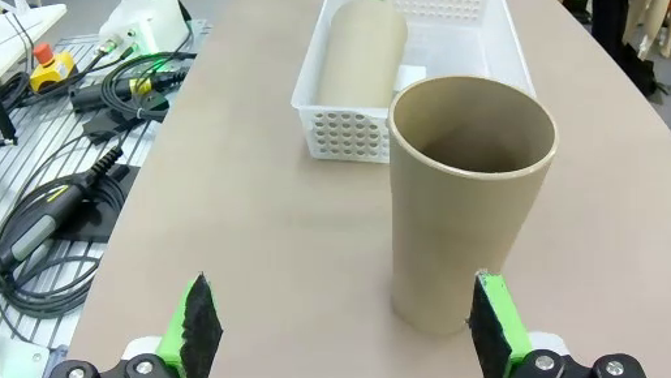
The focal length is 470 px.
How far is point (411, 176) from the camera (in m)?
0.219
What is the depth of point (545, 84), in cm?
54.2
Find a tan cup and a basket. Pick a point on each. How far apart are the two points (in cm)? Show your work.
Tan cup: pixel (473, 141), depth ≈ 27.8 cm
Basket: pixel (461, 33), depth ≈ 61.9 cm
Difference in the image plane ≈ 17.2 cm
Depth difference = 61.9 - 27.8 = 34.1 cm
Distance = √(difference in the image plane² + depth difference²) = √(17.2² + 34.1²) = 38.2 cm
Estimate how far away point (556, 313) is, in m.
0.303
